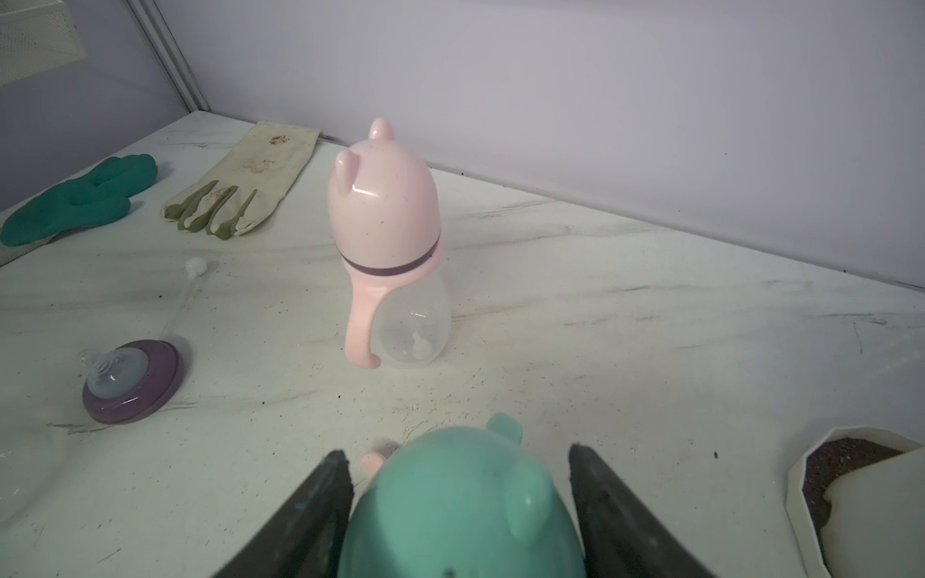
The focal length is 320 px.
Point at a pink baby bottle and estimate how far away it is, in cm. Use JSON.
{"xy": [383, 211], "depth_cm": 17.0}
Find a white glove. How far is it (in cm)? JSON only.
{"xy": [239, 193], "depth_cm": 44.4}
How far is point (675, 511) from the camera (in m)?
0.231
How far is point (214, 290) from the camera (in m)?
0.353
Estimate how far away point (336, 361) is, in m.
0.302
